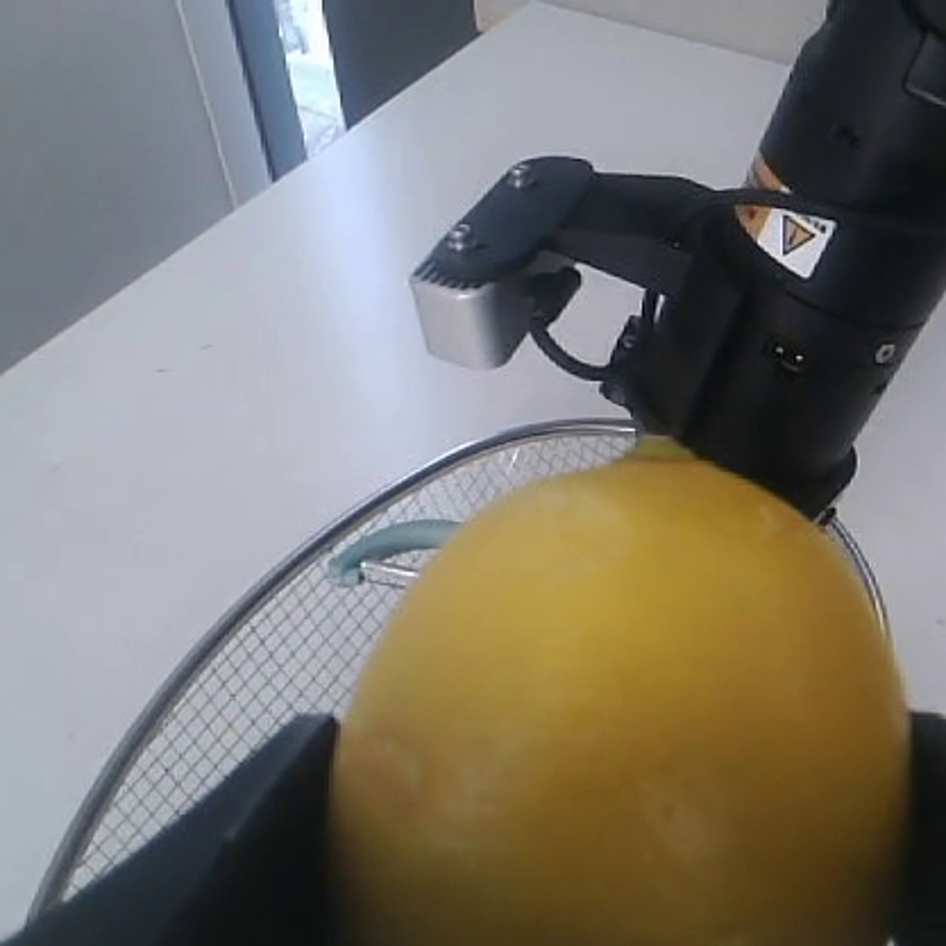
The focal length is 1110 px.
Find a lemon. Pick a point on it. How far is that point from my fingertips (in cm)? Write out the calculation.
Where the fingertips would meet: pixel (617, 791), depth: about 12.0 cm
Lemon: pixel (618, 761), depth: about 8.7 cm
Ahead = object depth - fingertip depth = 8.7 - 12.0 = -3.3 cm
Right of the fingertips: about 0.0 cm
Down from the fingertips: about -1.1 cm
Straight-line distance = sqrt(ahead^2 + right^2 + down^2) = sqrt((-3.3)^2 + 0.0^2 + (-1.1)^2) = 3.5 cm
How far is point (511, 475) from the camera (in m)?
0.435
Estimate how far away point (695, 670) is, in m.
0.090
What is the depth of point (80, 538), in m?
0.480
